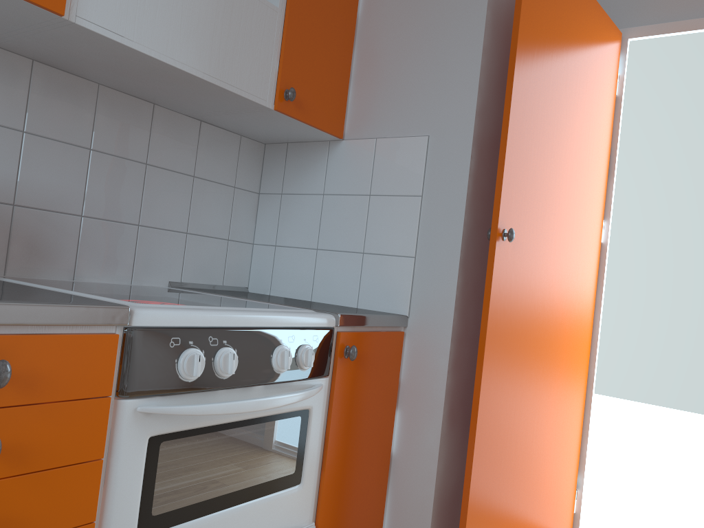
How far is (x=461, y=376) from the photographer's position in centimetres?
183

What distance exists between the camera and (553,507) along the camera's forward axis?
214 centimetres

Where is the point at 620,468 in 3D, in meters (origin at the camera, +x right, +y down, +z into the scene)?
(3.74, 2.75, 7.94)

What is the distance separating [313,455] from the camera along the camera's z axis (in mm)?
1496

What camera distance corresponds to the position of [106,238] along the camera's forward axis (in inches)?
68.6

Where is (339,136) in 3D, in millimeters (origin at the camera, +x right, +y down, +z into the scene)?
(18, -398, 2008)

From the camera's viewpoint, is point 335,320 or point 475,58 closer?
point 335,320

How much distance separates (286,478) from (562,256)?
1206 millimetres

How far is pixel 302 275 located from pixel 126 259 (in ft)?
1.91

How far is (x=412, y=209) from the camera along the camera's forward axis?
1.86 m

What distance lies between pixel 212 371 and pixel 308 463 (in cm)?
44

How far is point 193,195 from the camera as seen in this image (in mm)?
1991

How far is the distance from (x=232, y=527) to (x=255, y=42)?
123cm

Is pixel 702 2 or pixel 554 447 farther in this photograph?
pixel 702 2

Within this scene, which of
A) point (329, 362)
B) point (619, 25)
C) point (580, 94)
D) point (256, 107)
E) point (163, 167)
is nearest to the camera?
point (329, 362)

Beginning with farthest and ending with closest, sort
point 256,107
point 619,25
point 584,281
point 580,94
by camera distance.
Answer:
point 619,25
point 584,281
point 580,94
point 256,107

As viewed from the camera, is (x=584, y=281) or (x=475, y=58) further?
(x=584, y=281)

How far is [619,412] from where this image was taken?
40.2 feet

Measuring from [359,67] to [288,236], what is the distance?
62cm

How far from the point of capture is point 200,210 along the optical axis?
2.02m

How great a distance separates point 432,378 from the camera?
177 cm

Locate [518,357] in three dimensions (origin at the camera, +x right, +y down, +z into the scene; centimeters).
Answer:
(56, 30, 184)

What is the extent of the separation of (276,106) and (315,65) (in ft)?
0.76
